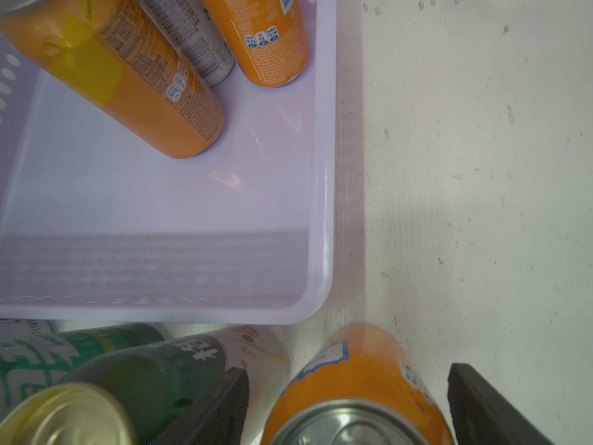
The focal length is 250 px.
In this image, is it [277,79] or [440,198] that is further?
[277,79]

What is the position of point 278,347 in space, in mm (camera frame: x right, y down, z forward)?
(-11, 82, 175)

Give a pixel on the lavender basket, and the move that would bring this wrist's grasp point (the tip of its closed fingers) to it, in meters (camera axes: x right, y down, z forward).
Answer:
(150, 193), offset (-0.141, -0.078, 0.149)

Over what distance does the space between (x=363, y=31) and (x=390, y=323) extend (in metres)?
0.240

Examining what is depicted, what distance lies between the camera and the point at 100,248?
0.787 feet

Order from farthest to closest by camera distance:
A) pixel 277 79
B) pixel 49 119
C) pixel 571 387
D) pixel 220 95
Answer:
pixel 49 119 → pixel 220 95 → pixel 277 79 → pixel 571 387

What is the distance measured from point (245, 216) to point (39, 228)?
7.58 inches

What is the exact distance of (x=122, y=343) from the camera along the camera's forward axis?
0.170m

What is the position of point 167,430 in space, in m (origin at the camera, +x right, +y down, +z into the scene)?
(-0.031, 0.048, 0.065)

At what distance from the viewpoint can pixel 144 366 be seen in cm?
9.8

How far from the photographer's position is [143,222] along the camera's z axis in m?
0.235

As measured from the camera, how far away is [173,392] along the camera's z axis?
0.310ft

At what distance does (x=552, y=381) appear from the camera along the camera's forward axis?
133 millimetres

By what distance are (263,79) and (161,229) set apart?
14.7 centimetres

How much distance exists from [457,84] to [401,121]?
0.056 meters

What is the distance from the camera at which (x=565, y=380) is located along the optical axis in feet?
0.430

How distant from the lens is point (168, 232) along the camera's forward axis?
22.7 cm

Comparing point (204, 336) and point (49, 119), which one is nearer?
point (204, 336)
